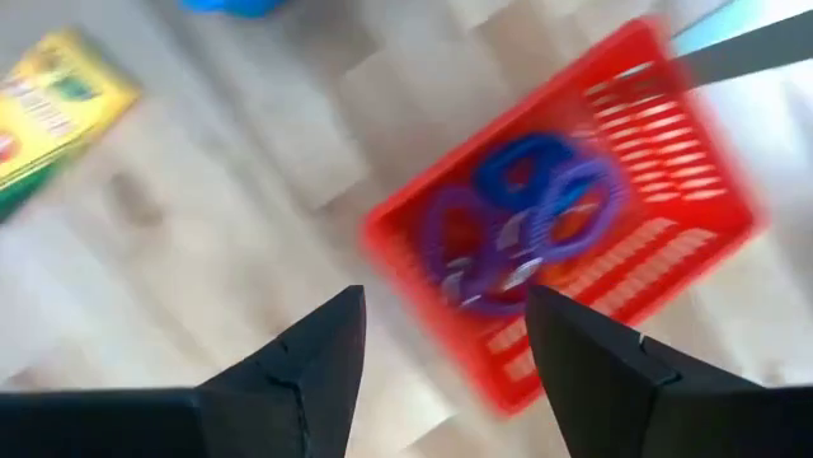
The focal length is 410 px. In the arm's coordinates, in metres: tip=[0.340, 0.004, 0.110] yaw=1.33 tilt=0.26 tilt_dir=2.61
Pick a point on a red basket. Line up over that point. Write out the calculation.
Red basket: pixel (616, 102)
Going straight down, the gripper lands at: (420, 243)
Offset right in the picture ≈ 0.102 m
Offset up in the picture ≈ 0.071 m
Picture right, in the arm's axes = (cos(yaw), sin(yaw)) = (cos(1.33), sin(1.33)) = (0.238, 0.971)
Picture up, in the arm's axes = (-sin(yaw), cos(yaw)) = (-0.971, 0.238)
Move = offset right · picture right + offset up · picture up = 0.102 · (0.238, 0.971) + 0.071 · (-0.971, 0.238) = (-0.045, 0.116) m
Goal = tip + move = (0.340, 0.004) + (-0.045, 0.116) = (0.295, 0.120) m
Distance to move = √((-0.045)² + 0.116²) = 0.124 m
Lined up already (within 0.02 m)? 0.124 ≥ 0.02, so no
